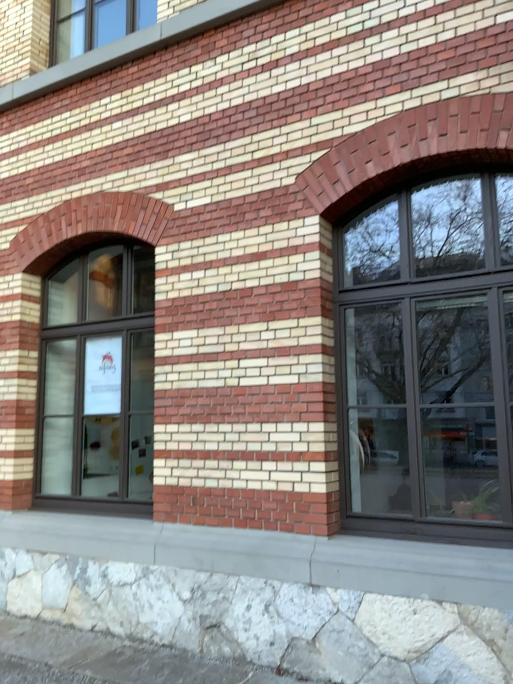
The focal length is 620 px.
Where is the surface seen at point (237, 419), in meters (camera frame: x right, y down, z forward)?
(-0.14, 0.60, 4.82)

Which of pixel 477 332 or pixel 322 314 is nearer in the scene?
pixel 477 332

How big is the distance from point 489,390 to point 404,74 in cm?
231

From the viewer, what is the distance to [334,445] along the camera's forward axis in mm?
4462

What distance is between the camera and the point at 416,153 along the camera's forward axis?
439 centimetres

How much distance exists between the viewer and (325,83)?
15.9 ft

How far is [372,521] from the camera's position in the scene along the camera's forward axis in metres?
4.44

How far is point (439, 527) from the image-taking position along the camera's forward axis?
4.23 m

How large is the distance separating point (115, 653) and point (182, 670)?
0.55 meters

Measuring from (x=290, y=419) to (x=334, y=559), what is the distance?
1.01 meters

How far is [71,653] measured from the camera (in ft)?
14.4

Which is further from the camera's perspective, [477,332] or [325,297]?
[325,297]

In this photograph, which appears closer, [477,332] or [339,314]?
[477,332]

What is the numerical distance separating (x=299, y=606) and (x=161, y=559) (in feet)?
3.96

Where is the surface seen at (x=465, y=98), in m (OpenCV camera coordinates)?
(1.41, -1.65, 4.24)

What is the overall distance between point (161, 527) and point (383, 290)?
8.29 ft

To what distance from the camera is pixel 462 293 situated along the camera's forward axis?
433cm

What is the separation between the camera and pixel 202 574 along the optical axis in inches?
184

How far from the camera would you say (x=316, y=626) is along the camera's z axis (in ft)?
13.8

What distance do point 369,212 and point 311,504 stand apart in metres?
2.21

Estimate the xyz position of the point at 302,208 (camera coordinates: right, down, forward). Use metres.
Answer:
(0.35, -1.01, 4.76)
